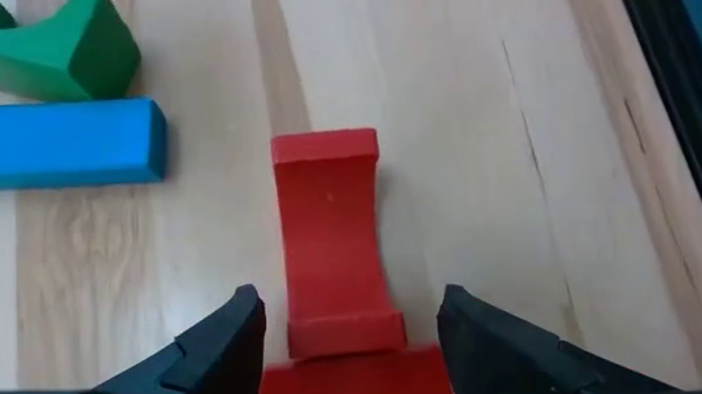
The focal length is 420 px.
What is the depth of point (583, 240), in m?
0.141
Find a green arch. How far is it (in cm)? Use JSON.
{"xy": [64, 58], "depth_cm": 12.1}
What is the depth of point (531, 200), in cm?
14.4
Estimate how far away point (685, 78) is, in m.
0.153
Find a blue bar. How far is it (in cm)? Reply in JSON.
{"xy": [57, 145], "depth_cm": 13.0}
